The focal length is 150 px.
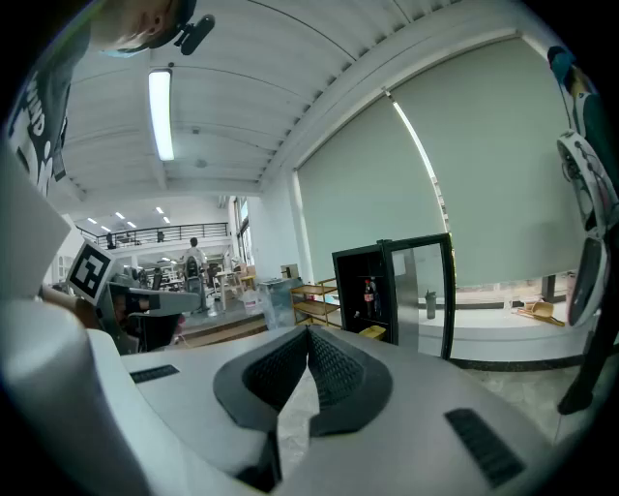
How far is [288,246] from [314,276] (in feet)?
2.14

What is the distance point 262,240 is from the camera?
3304 mm

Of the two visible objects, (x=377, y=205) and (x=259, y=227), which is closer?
(x=377, y=205)

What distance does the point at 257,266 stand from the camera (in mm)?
3797

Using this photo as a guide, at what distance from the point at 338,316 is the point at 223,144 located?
2.95m

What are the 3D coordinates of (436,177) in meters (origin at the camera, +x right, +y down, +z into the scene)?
(1.022, -0.598, 0.911)

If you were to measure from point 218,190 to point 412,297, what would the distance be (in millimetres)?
3385

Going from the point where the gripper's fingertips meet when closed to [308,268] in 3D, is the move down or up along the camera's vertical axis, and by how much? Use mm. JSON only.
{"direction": "down", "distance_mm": 224}

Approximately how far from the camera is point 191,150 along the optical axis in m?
1.60

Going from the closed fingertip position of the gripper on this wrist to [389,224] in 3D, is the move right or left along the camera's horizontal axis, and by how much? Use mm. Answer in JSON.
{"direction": "right", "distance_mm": 753}

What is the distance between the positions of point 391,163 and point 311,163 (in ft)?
4.13

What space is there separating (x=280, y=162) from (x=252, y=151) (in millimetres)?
505

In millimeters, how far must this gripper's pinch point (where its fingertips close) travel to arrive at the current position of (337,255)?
823

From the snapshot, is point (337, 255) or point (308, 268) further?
point (308, 268)

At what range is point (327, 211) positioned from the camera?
1925mm

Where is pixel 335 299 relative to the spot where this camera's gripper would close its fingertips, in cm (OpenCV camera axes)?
(34.3, 65.6, 193.6)

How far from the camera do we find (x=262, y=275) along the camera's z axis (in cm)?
354.0

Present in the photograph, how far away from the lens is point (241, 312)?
8.408 ft

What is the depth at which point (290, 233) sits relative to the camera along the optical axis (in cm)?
231.8

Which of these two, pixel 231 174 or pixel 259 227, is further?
pixel 259 227

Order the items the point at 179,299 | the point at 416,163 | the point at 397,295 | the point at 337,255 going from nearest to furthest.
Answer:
the point at 179,299 < the point at 397,295 < the point at 337,255 < the point at 416,163

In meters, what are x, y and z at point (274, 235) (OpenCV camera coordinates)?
(-0.732, -0.287, 2.789)

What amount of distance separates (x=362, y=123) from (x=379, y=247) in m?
1.65

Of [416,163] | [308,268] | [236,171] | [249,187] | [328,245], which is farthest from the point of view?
[249,187]

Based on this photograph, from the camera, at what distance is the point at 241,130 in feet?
5.34

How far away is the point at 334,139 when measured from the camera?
66.07 inches

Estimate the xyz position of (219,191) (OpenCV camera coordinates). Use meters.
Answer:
(-1.858, -1.189, 2.534)
